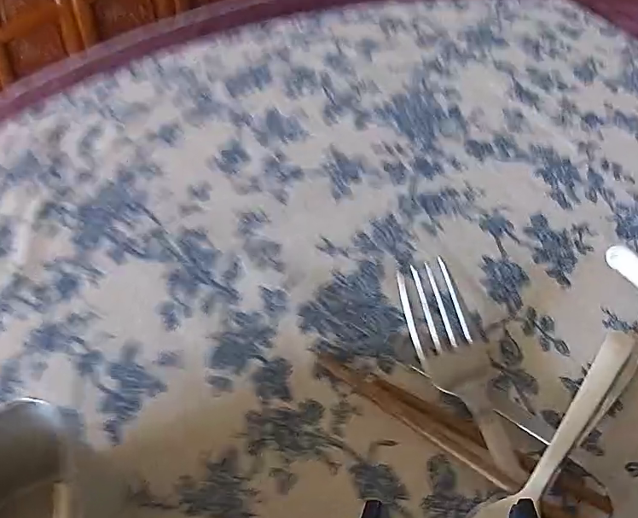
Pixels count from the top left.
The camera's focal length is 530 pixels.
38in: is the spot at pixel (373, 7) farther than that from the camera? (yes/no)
no
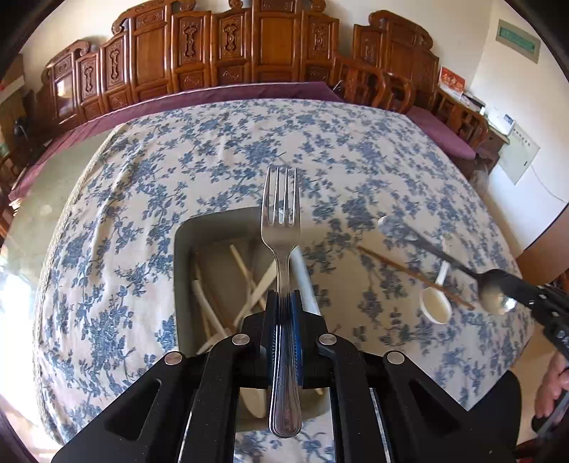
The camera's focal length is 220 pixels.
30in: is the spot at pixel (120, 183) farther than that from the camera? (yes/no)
no
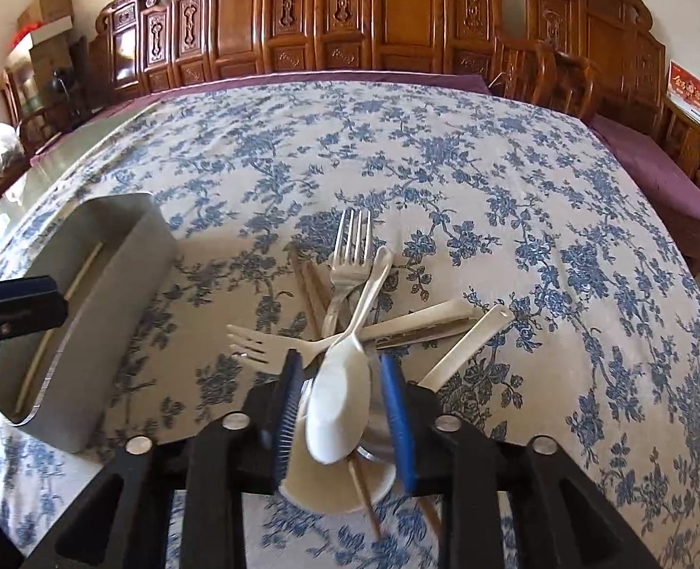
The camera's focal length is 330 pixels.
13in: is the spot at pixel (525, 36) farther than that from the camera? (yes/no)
yes
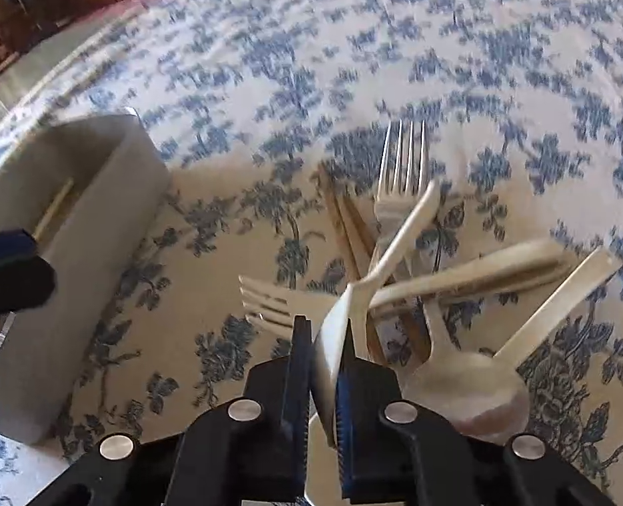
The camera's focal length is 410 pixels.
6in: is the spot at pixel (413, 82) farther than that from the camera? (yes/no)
yes
